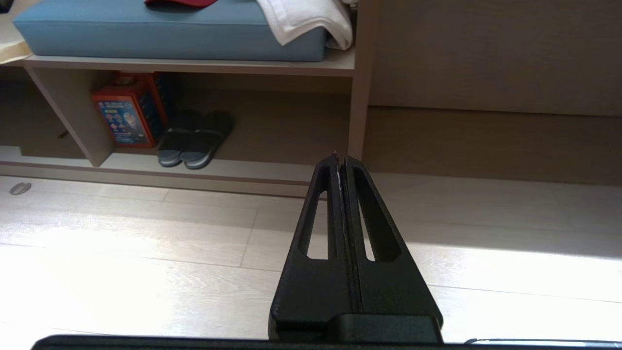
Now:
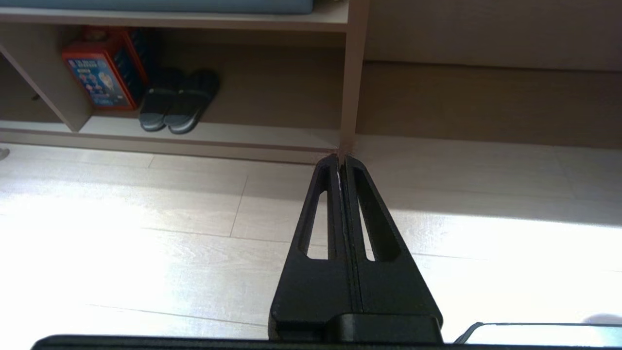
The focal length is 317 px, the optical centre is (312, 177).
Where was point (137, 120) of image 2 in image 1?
[155, 156]
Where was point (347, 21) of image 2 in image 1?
[354, 67]
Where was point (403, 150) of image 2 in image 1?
[405, 186]
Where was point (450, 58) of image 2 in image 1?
[445, 103]
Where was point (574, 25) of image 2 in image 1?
[555, 75]
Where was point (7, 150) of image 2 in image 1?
[28, 184]
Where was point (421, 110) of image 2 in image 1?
[421, 150]
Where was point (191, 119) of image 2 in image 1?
[206, 156]
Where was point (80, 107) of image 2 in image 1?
[103, 144]
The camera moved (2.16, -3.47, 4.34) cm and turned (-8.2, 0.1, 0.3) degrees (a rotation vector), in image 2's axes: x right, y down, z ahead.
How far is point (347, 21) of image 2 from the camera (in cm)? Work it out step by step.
In image 1: (354, 67)
Lens distortion: small
With the camera's turn undone = (354, 67) rotated by (8.2, -0.1, -0.3) degrees = (355, 13)
Disparity in x = 355 - 347 = 8 px, too small to triangulate
Estimated depth ≈ 58.9 cm
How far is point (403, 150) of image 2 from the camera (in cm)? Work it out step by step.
In image 1: (405, 186)
Lens distortion: small
With the camera's turn undone = (405, 186) rotated by (8.2, -0.1, -0.3) degrees = (405, 140)
Disparity in y = 140 - 150 = -10 px
Pixels from centre = 140 - 177 = -37 px
Depth = (focal length · move down - pixels from centre · move ahead) / disparity = (317 · (-3.47) - (-37) · 4.34) / (-10) = (-1099.99 - (-160.58)) / (-10) = -939.41 / (-10) = 93.9 cm
